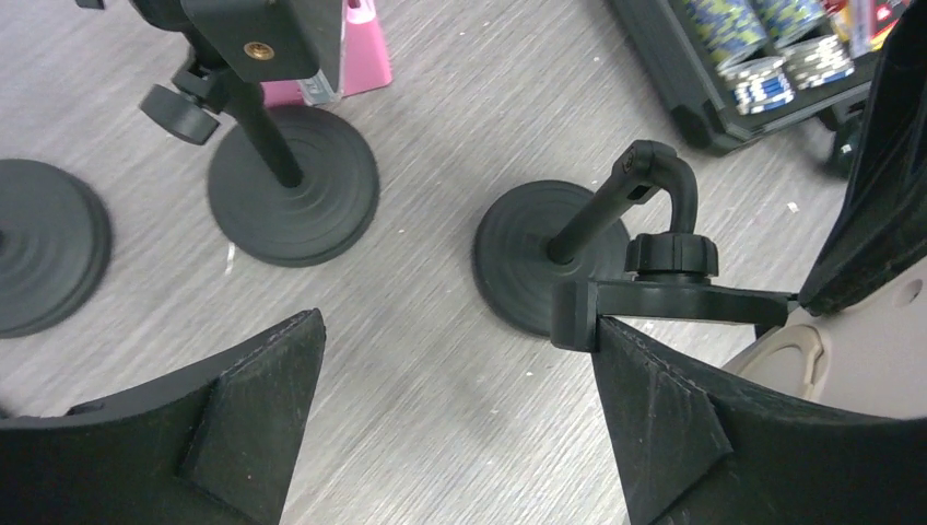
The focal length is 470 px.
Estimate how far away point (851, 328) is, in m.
0.111
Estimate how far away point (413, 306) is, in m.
0.322
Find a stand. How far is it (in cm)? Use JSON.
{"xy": [56, 234], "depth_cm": 28.8}
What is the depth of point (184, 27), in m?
0.153
